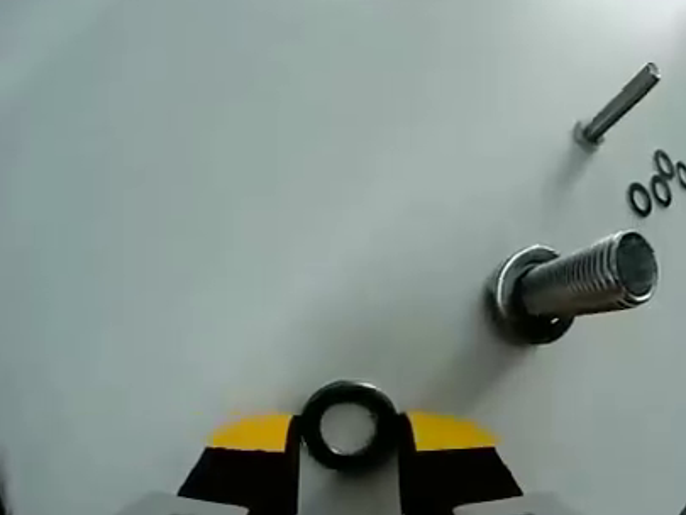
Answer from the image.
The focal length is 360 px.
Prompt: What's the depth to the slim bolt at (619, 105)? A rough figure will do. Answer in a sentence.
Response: That's 12 cm.

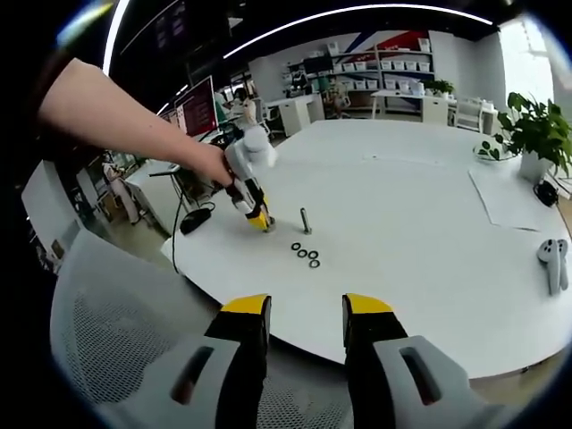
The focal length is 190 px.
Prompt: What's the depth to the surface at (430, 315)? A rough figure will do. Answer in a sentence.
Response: That's 19 cm.

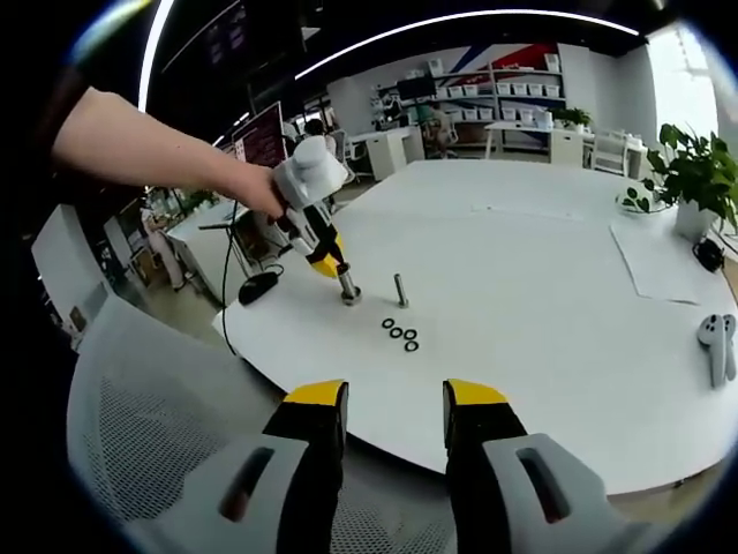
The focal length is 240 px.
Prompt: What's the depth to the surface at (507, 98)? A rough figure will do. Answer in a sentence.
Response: That's 410 cm.

